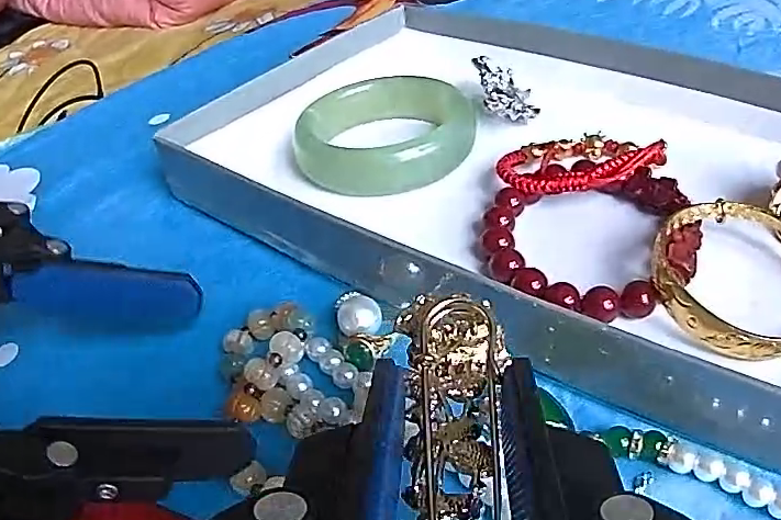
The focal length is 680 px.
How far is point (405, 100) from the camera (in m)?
0.32
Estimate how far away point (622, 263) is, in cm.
22.4
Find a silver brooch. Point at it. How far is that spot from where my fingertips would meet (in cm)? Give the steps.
Where the fingertips would meet: at (455, 405), depth ≈ 12.9 cm
Silver brooch: at (502, 98), depth ≈ 30.7 cm
Ahead = object depth - fingertip depth = 30.7 - 12.9 = 17.8 cm
Right of the fingertips ≈ 2.3 cm
Down from the fingertips ≈ -9.2 cm
Distance = √(ahead² + right² + down²) = √(17.8² + 2.3² + (-9.2)²) = 20.2 cm
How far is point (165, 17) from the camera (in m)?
1.06
